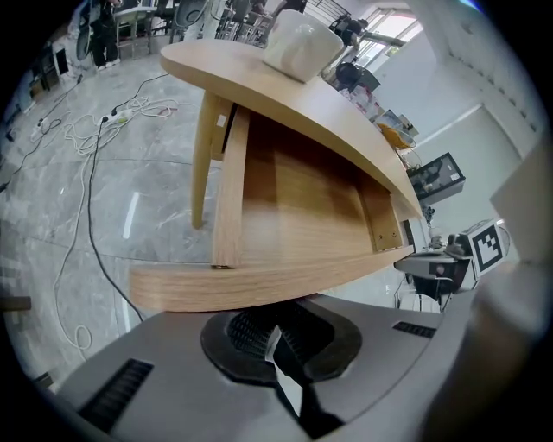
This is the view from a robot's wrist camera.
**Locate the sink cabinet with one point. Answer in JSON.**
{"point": null}

**Please tell me the depth of the point at <341, 239> as seen from the camera. [centimetres] Roughly is fine. Answer in JSON.**
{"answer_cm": 22}

**Find the drawer and give the pixel. Answer in JSON.**
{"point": [285, 207]}

**distance from the point at <175, 116> to the point at <181, 154> in centimetres? Roughly is fine. Answer in JSON.**
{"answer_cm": 33}

